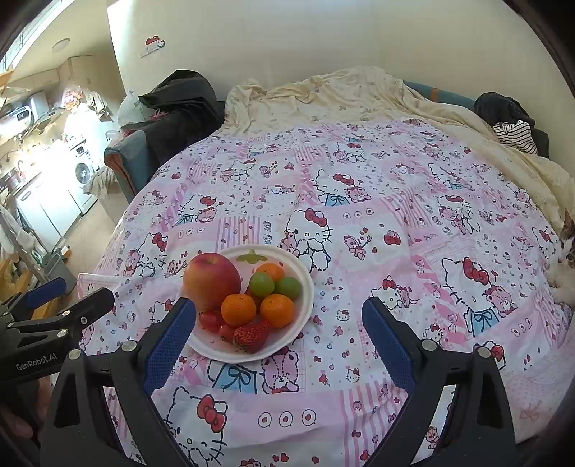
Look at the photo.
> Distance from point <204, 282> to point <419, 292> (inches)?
11.2
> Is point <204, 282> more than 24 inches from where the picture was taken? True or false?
false
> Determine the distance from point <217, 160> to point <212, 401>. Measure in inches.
26.2
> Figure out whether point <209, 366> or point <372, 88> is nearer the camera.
point <209, 366>
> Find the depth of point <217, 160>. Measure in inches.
26.6
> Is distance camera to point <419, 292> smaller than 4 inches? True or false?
false
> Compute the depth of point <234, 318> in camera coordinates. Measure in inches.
9.6
